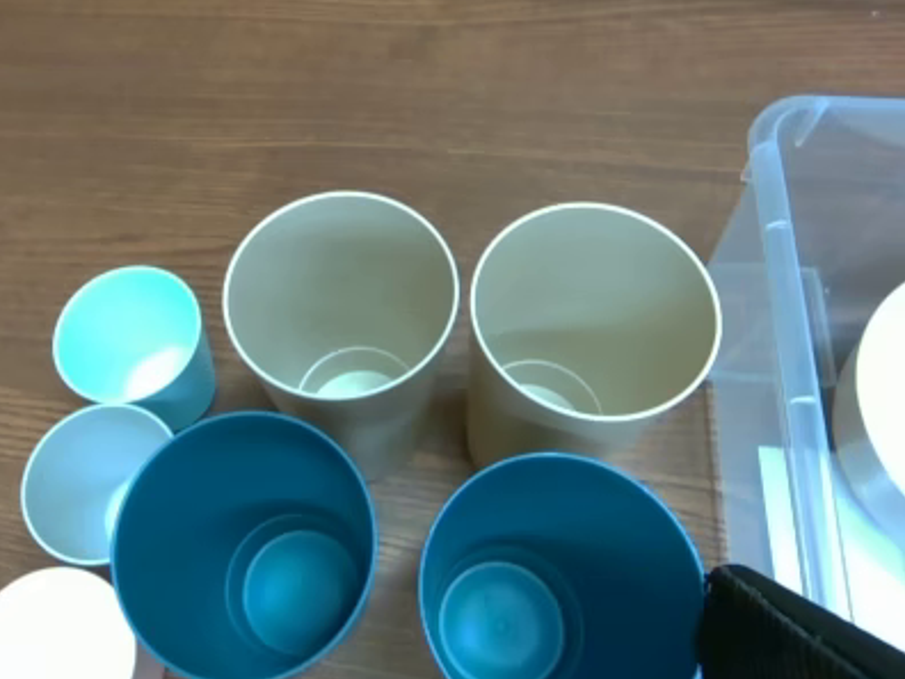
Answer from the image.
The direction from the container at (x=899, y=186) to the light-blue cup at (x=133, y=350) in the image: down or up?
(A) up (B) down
B
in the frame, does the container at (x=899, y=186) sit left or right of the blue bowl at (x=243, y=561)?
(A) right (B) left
A
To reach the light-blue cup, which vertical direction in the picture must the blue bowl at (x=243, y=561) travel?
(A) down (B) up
B
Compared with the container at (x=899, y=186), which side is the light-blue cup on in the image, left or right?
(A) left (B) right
A
